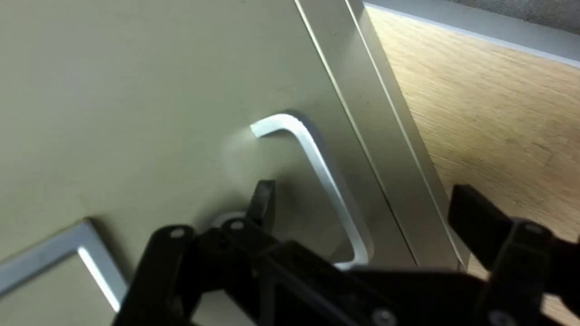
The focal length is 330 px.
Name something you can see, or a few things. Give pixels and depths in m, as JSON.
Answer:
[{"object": "label holder", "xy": [76, 244], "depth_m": 0.113}]

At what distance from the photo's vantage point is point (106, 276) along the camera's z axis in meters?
0.12

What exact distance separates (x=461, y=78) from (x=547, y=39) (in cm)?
8.7

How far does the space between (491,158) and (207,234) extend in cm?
31.9

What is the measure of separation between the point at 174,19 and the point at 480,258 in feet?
0.57

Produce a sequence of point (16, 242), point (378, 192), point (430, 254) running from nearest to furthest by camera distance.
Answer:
1. point (16, 242)
2. point (378, 192)
3. point (430, 254)

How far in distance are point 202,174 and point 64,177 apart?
2.12 inches

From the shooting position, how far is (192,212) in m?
0.15

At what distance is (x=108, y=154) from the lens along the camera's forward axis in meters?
0.13

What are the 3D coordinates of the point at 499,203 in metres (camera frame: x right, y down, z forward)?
(0.217, 0.044, 0.350)

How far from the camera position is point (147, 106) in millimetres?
142

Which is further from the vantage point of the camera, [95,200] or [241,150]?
[241,150]

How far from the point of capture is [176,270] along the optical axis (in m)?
0.09

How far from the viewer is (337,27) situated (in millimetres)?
287

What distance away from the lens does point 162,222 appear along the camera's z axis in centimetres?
13.7

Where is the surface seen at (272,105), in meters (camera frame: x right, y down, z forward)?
(-0.012, -0.034, 0.200)

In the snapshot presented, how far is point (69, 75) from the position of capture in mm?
123

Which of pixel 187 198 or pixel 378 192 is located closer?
pixel 187 198
